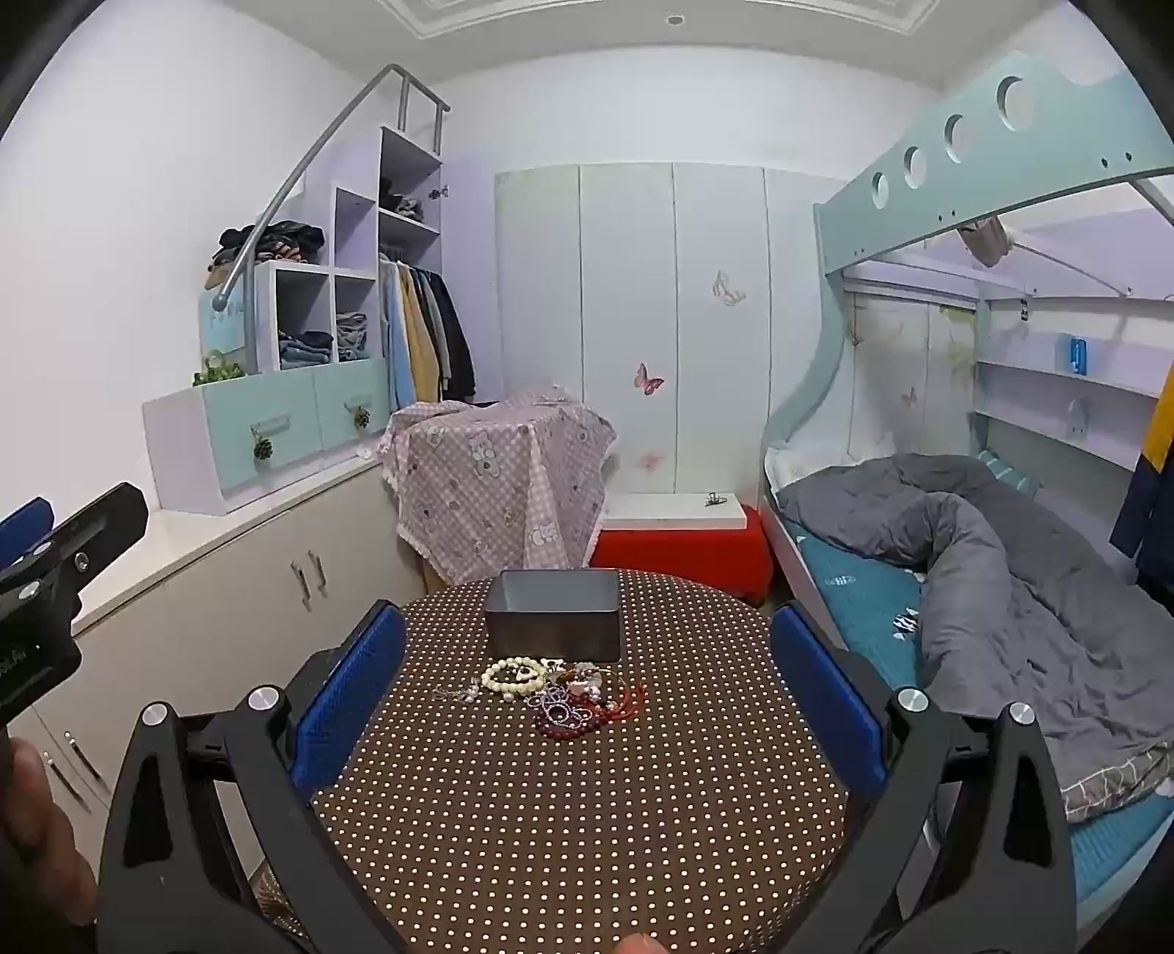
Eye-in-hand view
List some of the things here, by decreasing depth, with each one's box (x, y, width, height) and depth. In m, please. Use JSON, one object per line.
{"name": "red storage bench", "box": [590, 505, 183, 100], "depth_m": 1.629}
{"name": "folded clothes", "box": [336, 312, 32, 49], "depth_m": 1.266}
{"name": "pink patterned cloth", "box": [378, 387, 238, 198], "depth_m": 1.246}
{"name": "folded clothes", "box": [206, 221, 119, 67], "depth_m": 0.934}
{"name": "dark gray box", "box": [484, 569, 137, 94], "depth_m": 0.445}
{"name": "cream bead bracelet", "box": [481, 657, 66, 45], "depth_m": 0.410}

